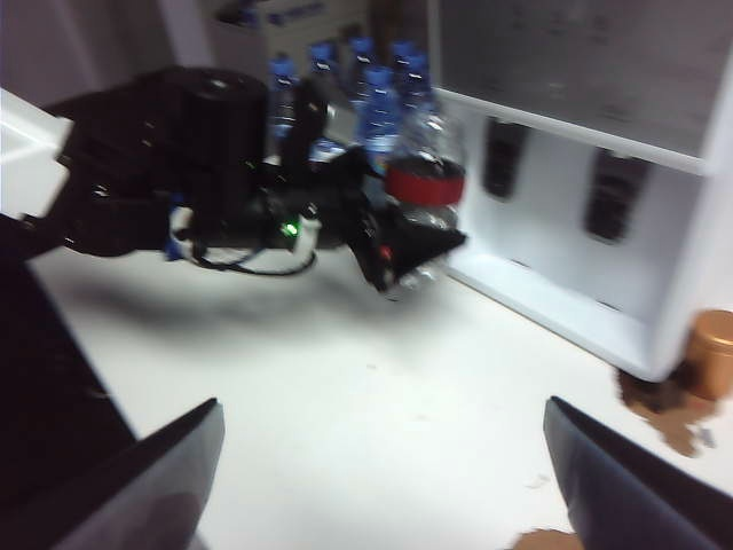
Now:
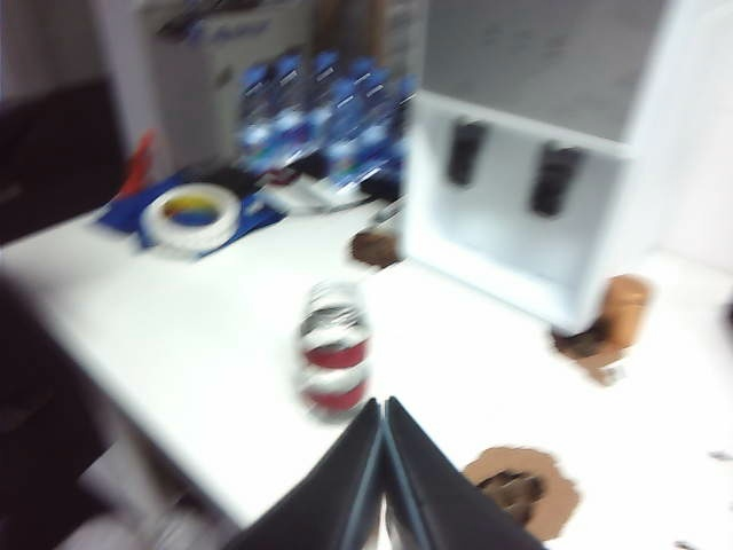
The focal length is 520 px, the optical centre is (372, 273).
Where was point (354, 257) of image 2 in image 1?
hidden
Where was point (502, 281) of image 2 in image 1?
[556, 309]
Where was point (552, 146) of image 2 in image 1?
[606, 155]
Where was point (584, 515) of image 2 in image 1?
out of view
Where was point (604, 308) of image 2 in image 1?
[687, 351]
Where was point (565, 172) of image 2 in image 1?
[625, 187]
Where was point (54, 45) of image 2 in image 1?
[131, 37]
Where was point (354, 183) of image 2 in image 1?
hidden
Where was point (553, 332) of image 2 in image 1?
[621, 378]
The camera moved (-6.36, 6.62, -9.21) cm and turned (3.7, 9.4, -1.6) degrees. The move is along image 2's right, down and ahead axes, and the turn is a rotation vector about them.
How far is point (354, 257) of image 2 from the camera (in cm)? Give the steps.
Match in image 1: hidden, so can't triangulate
Depth: about 71.2 cm
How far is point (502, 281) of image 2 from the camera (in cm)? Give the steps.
Match in image 1: (556, 309)
Lens distortion: small
With the camera's turn undone = (556, 309) rotated by (-3.7, -9.4, 1.6) degrees = (464, 345)
Shift in y = 345 - 281 = 64 px
Pixels from centre = 345 - 273 = 72 px
Depth = (focal length * move down - pixels from centre * move ahead) / shift = (520 * 6.62 - 72 * (-9.21)) / 64 = (3442.4 - (-663.12)) / 64 = 4105.52 / 64 = 64.1 cm
